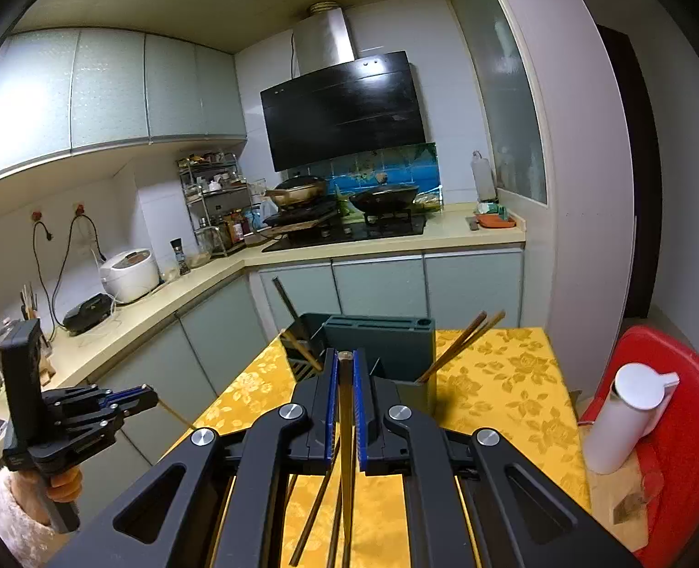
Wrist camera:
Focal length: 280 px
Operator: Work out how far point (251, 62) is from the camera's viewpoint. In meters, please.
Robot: Approximately 1.339 m.
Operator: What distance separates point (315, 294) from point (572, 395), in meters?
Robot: About 1.141 m, straight-line.
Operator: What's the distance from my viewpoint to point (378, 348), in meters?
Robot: Roughly 0.375 m from the viewpoint.
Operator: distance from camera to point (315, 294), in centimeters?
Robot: Around 120.6 cm.
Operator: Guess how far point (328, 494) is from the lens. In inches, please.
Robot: The camera is 11.6 in from point (328, 494).
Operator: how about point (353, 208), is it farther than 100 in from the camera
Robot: no
